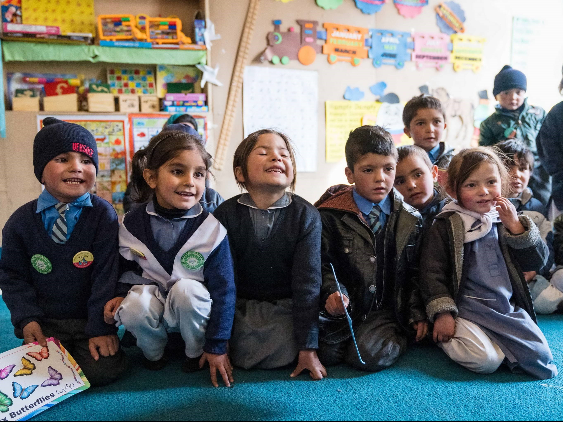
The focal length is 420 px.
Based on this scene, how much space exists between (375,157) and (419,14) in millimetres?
2399

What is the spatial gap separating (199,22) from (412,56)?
1.63 metres

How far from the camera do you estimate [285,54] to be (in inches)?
115

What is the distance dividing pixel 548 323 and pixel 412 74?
220 centimetres

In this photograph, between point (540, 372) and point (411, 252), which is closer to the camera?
point (540, 372)

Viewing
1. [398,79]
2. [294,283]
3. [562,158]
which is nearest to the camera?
[294,283]

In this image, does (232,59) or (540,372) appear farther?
(232,59)

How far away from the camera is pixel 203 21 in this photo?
104 inches

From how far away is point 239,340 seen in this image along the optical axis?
4.19ft

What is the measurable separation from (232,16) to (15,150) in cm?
157

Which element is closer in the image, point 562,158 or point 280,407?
point 280,407

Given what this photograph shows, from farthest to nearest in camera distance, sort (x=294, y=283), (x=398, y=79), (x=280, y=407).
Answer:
(x=398, y=79) > (x=294, y=283) > (x=280, y=407)

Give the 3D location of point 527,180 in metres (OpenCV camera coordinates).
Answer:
(1.13, -0.14, 1.94)

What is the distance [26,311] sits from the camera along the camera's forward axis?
118cm

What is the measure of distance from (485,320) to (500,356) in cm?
11

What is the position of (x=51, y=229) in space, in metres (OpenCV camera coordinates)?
(-0.67, 0.05, 1.22)

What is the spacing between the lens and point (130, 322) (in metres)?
1.14

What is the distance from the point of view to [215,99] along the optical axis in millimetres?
2800

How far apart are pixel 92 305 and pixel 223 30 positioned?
2.17 meters

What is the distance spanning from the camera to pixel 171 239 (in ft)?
4.04

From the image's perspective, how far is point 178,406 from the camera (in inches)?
41.4

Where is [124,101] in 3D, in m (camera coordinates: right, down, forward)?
(-0.97, -0.68, 2.62)

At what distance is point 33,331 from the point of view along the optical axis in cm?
117
